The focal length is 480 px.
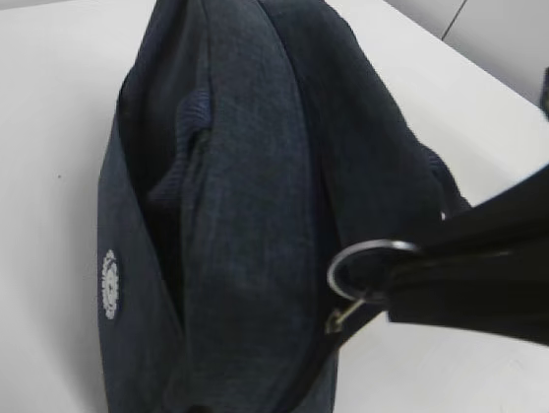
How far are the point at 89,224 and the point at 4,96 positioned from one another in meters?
0.153

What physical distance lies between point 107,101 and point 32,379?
25.3 cm

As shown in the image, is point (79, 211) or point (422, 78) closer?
point (79, 211)

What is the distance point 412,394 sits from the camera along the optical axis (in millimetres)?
354

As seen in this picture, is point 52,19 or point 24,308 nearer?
point 24,308

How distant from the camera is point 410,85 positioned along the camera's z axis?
59.8 centimetres

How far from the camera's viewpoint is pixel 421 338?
1.265 feet

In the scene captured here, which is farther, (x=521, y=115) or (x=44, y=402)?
(x=521, y=115)

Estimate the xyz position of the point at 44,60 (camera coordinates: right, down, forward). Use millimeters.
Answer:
(-215, -137, 458)

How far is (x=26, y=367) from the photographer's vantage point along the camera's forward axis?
11.58 inches

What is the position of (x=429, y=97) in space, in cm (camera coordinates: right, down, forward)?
(19.3, -13.6, 59.4)

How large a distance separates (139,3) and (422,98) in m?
0.352

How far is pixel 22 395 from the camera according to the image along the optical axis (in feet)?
0.932

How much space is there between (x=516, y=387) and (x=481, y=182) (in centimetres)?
21.8

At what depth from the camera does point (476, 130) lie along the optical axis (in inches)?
22.59

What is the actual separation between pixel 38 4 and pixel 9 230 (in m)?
0.307

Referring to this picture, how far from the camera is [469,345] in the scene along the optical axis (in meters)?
0.394

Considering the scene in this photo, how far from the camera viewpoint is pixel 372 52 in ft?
2.021

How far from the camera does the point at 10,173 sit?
373 millimetres

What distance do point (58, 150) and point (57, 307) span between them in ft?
0.460

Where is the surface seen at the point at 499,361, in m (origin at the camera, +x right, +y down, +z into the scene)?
(0.179, 0.122, 0.389)

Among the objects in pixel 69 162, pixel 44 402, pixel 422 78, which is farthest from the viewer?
pixel 422 78

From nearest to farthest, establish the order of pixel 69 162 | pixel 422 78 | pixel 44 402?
pixel 44 402, pixel 69 162, pixel 422 78
